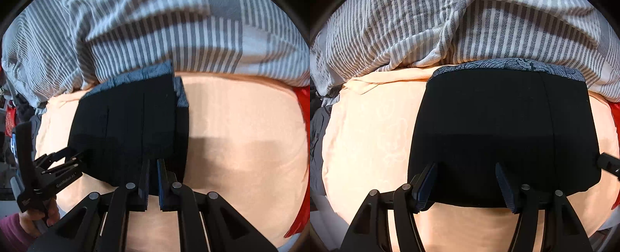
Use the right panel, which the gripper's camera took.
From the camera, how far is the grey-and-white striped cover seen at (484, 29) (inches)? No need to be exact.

6 in.

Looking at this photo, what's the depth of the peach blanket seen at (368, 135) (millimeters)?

193 mm.

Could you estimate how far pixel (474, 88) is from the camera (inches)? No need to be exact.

5 in.

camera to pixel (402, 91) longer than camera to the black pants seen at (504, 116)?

Yep.

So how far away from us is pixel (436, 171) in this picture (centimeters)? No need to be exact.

11 cm.

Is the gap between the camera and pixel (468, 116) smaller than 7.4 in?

Yep.

